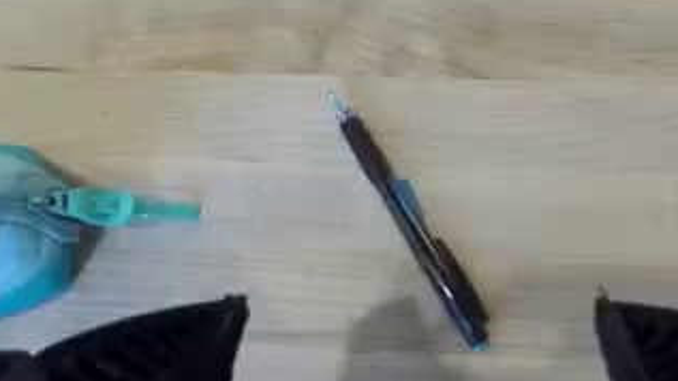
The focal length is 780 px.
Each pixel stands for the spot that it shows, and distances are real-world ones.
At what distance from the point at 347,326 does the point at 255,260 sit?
57 millimetres

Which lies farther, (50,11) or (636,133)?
(50,11)

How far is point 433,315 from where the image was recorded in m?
0.38

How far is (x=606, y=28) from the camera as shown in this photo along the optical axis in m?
0.39

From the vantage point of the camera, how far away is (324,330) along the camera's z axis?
1.257ft

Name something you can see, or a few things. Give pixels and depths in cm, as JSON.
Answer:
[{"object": "black pen", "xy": [409, 251], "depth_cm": 38.3}]

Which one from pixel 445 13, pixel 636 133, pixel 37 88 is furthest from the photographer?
pixel 37 88

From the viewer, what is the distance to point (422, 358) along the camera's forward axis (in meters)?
0.37

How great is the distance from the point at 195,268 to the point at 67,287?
6.5 centimetres

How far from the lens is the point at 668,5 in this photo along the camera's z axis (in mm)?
384

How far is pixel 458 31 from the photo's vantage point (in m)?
0.40

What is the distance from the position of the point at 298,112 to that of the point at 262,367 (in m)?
0.13

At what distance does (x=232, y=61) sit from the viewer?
0.42 metres

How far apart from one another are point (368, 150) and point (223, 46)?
0.317ft

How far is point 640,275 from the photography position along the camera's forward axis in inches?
14.29

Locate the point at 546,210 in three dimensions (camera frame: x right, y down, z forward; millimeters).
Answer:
(102, 10, 376)

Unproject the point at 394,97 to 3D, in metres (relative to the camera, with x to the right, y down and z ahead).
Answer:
(0.029, -0.047, 0.398)

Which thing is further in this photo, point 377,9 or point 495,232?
point 377,9
